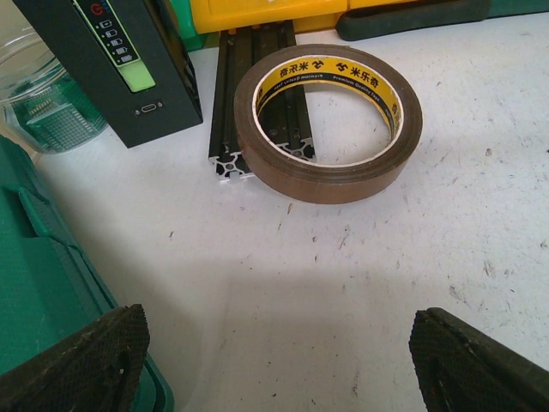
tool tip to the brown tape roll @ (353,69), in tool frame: Travel 40 mm to the right, 62 mm up and 136 mm forward.
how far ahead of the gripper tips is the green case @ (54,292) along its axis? Looks like 28 mm.
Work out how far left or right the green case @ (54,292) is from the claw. Maybe 87 mm to the left.
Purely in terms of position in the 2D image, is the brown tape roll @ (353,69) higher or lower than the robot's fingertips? The brown tape roll @ (353,69) is higher in the 2D image.
